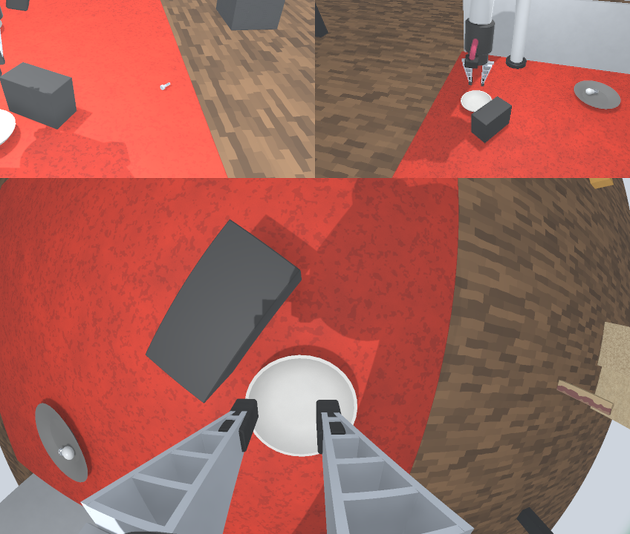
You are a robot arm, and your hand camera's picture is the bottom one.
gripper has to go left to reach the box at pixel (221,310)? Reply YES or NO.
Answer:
YES
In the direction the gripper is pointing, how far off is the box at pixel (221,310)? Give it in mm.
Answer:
56 millimetres
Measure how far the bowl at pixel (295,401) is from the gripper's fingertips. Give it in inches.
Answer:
5.6 inches
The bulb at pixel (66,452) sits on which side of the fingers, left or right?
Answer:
left
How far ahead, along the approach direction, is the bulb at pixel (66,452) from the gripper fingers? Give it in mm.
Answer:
96 millimetres
